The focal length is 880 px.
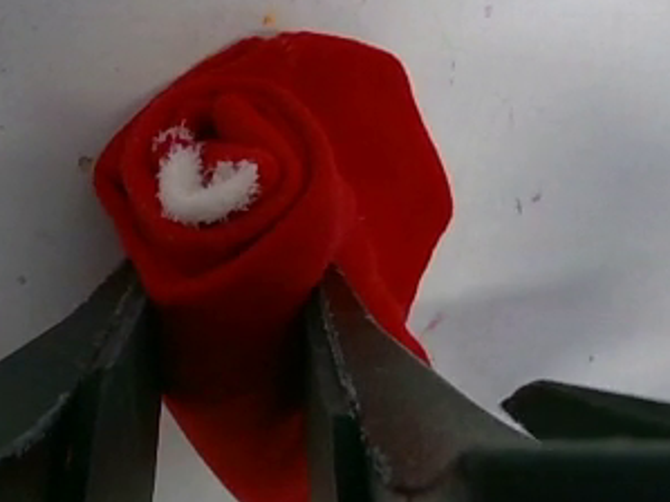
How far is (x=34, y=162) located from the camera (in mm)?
144

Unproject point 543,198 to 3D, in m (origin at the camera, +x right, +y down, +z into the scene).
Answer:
(0.054, -0.014, 0.231)

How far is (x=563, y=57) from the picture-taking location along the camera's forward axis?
0.22m

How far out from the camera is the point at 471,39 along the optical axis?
0.639 ft

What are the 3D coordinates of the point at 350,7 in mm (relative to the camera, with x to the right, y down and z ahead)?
(3, -48, 172)

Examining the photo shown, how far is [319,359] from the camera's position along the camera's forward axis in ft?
0.34

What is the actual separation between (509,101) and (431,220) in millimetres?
43

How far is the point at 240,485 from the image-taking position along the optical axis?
0.17m

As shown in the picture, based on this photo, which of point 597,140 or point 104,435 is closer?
point 104,435

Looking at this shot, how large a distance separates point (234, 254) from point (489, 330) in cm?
12.3

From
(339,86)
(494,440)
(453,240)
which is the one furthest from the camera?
(453,240)

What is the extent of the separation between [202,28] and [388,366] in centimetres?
8.3

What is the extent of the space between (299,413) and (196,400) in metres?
0.02

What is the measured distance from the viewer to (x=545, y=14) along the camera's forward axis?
207 mm

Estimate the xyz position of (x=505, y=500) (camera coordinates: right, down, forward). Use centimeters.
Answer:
(0.7, 1.0, 3.9)

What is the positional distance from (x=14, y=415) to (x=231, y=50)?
94 millimetres

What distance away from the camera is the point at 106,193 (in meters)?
0.14

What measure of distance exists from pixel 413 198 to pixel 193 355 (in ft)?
0.21

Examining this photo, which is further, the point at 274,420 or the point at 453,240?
the point at 453,240

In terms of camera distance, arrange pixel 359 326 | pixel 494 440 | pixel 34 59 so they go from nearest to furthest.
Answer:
pixel 494 440, pixel 359 326, pixel 34 59

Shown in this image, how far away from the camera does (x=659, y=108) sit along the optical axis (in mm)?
248

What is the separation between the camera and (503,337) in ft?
0.79

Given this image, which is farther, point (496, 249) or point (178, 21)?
point (496, 249)
